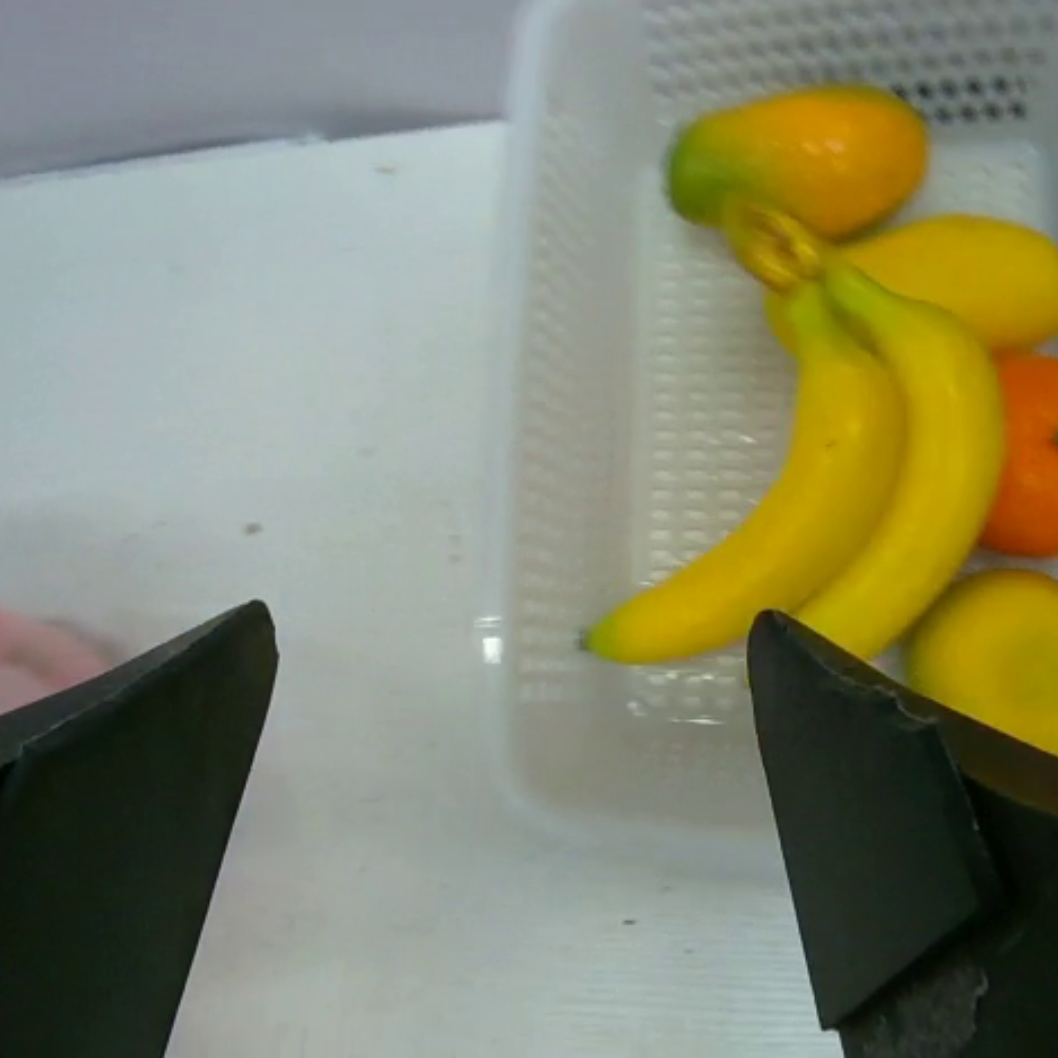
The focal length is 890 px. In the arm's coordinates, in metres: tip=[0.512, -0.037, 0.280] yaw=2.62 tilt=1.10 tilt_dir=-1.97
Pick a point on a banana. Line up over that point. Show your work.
Banana: at (840, 495)
Going straight down, the gripper lands at: (665, 678)
Error right in the image ≈ 0.070 m
Error up in the image ≈ 0.059 m
Image right, in the arm's axes = (cos(yaw), sin(yaw)) = (cos(2.62), sin(2.62)) = (-0.867, 0.498)
Image up, in the arm's axes = (-sin(yaw), cos(yaw)) = (-0.498, -0.867)
Move = error right · image right + error up · image up = 0.070 · (-0.867, 0.498) + 0.059 · (-0.498, -0.867) = (-0.090, -0.016) m
Goal = tip + move = (0.512, -0.037) + (-0.090, -0.016) = (0.422, -0.053) m
Length of the move = √((-0.090)² + (-0.016)²) = 0.091 m
Lined up to begin with (within 0.02 m)? 0.091 ≥ 0.02, so no
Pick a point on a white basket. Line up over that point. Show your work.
White basket: at (569, 404)
Going straight down, the gripper lands at: (665, 678)
Error right in the image ≈ -0.034 m
Error up in the image ≈ 0.114 m
Image right, in the arm's axes = (cos(yaw), sin(yaw)) = (cos(2.62), sin(2.62)) = (-0.867, 0.498)
Image up, in the arm's axes = (-sin(yaw), cos(yaw)) = (-0.498, -0.867)
Move = error right · image right + error up · image up = -0.034 · (-0.867, 0.498) + 0.114 · (-0.498, -0.867) = (-0.027, -0.116) m
Goal = tip + move = (0.512, -0.037) + (-0.027, -0.116) = (0.485, -0.153) m
Length of the move = √((-0.027)² + (-0.116)²) = 0.119 m
Lined up to begin with (within 0.02 m)? 0.119 ≥ 0.02, so no
